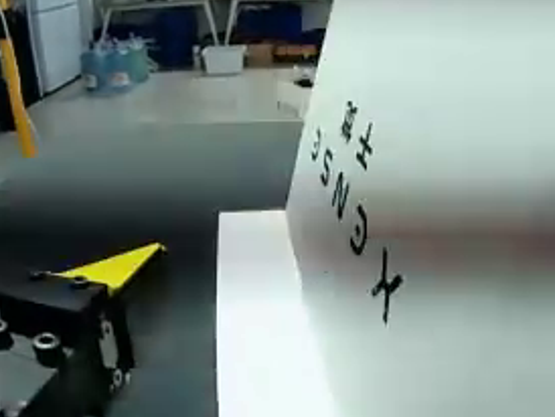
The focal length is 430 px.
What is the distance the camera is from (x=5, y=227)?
479 millimetres

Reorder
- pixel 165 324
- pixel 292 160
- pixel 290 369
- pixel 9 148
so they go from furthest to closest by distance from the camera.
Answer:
1. pixel 9 148
2. pixel 292 160
3. pixel 165 324
4. pixel 290 369

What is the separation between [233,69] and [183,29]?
0.775 m

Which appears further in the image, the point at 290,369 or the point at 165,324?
the point at 165,324

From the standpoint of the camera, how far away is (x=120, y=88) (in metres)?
3.566

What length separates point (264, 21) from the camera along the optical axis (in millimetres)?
4122

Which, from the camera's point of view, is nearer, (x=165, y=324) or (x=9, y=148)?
(x=165, y=324)

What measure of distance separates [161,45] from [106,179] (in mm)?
4087

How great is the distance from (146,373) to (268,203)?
0.890 ft

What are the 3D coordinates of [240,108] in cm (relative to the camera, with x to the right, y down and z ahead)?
(-28.1, -73.4, 309.0)

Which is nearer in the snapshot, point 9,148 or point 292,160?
point 292,160

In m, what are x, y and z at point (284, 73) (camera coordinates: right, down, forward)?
(0.061, -1.255, 3.856)

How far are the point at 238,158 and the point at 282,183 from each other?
0.108 m

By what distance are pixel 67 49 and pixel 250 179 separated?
4196 millimetres

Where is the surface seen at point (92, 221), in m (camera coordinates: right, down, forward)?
(-0.229, 0.026, 0.500)

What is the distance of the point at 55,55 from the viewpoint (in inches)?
143.24

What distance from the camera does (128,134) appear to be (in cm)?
73.4

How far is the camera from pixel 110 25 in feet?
13.659

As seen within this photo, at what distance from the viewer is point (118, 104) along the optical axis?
10.849 feet

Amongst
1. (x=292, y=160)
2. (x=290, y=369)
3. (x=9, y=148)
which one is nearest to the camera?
(x=290, y=369)

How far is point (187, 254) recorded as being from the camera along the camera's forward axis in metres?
0.446

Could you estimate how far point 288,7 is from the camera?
13.315 feet

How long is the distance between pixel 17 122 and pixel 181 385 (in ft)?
3.295
